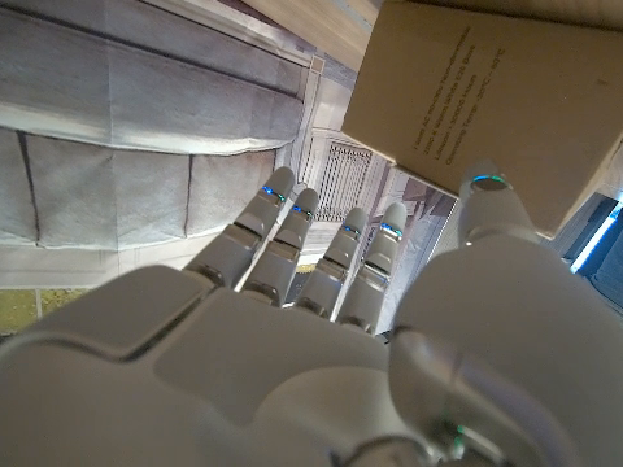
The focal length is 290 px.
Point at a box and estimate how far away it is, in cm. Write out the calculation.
Location: (506, 109)
Opposite edges: (372, 32), (620, 142)
Span in the image = sqrt((620 - 372)**2 + (142 - 32)**2) = 271 px
True span ~ 15.1 cm
Depth = focal length * true span / span in the image = 290 * 15.1 / 271 = 16.2 cm
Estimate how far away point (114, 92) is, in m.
0.376
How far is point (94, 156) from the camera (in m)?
0.392
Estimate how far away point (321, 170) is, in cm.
67.2
